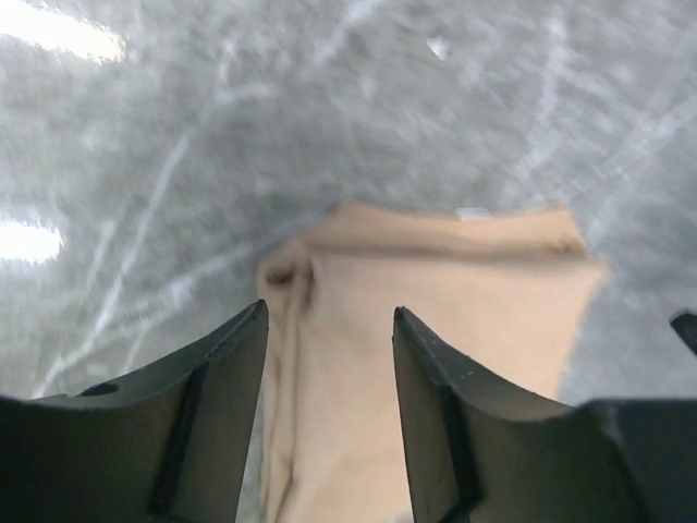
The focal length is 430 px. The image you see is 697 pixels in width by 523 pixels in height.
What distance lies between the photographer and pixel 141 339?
0.213m

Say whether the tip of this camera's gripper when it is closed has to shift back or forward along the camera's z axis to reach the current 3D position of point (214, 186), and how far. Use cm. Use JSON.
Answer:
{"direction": "forward", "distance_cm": 5.4}

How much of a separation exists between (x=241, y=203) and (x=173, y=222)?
1.30 inches

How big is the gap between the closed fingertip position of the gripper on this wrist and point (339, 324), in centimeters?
7.5

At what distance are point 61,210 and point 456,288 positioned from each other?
205 millimetres

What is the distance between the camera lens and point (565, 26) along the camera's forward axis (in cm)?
25.9

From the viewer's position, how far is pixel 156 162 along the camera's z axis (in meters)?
0.189

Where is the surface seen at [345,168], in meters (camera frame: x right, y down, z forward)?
(-0.001, -0.051, 0.229)

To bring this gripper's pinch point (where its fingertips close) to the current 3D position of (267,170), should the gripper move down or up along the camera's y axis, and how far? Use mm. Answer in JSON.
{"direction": "up", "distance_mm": 64}

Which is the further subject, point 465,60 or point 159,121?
point 465,60

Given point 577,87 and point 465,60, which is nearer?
point 465,60

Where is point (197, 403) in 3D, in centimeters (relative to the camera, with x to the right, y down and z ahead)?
(-2.9, 2.7, 8.2)

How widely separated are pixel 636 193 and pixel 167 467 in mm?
397

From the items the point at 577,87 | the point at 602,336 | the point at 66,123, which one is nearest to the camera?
the point at 66,123

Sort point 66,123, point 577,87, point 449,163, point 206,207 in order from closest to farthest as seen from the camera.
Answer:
point 66,123 → point 206,207 → point 449,163 → point 577,87

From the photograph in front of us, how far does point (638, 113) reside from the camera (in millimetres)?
315

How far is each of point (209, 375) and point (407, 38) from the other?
20.0 centimetres

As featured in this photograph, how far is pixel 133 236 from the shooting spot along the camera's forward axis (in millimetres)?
195

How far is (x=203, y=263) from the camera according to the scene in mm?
213

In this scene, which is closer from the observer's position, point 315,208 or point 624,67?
point 315,208

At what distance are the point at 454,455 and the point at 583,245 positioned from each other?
321mm

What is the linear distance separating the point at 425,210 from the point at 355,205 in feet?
0.158

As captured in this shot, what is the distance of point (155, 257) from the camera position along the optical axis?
0.202 metres

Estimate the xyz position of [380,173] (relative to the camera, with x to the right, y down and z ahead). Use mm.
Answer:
(19, -51, 239)

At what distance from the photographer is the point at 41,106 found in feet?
0.540

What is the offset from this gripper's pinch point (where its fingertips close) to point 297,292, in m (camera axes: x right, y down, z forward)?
(-0.019, -0.004, 0.065)

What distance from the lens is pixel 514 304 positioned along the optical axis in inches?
11.05
